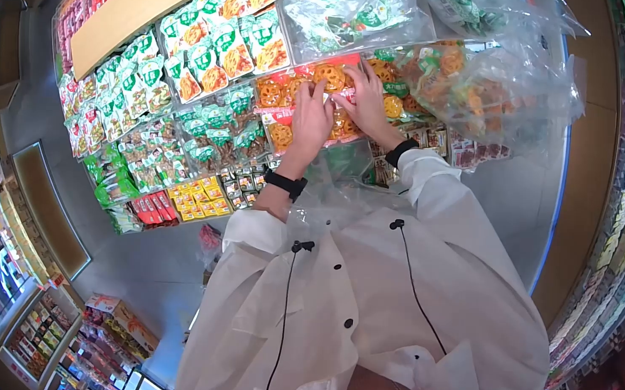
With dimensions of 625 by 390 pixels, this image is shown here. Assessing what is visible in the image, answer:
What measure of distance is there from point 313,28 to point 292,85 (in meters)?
0.174

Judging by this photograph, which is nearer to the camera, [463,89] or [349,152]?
[463,89]

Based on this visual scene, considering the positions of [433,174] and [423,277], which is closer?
[423,277]

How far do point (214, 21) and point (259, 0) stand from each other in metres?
0.100

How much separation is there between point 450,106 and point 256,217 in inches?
17.19

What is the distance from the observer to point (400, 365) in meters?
0.168

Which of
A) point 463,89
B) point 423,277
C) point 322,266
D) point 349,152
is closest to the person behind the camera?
point 423,277

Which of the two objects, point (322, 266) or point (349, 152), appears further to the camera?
point (349, 152)

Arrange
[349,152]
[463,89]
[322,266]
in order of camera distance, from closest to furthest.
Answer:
[322,266] → [463,89] → [349,152]

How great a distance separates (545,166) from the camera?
1243 millimetres

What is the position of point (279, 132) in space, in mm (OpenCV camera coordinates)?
(-81, -153, 620)

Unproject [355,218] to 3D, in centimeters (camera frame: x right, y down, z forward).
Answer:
(8.5, 4.7, 50.7)

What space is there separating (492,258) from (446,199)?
5.04 inches

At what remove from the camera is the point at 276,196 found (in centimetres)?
43.6

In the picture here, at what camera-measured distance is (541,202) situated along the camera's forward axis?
4.579 ft

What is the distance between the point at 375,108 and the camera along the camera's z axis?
51.3 centimetres

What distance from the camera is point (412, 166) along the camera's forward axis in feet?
1.451

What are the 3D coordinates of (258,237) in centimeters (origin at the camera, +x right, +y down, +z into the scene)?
(-8.2, 6.5, 38.8)

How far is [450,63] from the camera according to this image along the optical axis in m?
0.412

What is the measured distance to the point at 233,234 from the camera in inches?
15.52

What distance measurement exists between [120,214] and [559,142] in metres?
2.744

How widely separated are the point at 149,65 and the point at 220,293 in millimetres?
476

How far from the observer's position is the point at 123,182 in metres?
0.798
